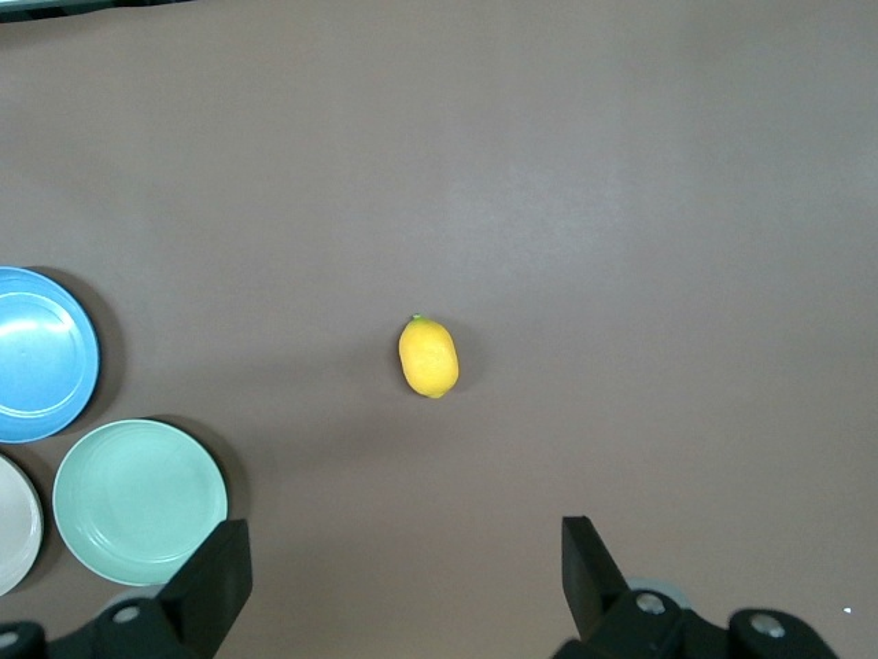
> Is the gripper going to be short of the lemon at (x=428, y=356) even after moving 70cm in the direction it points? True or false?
False
